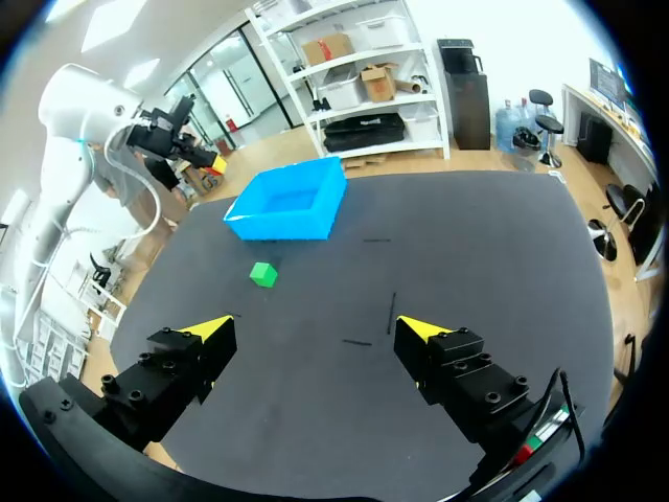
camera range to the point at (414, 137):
60.4 inches.
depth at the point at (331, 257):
14.2 inches.
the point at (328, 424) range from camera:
7.6 inches.
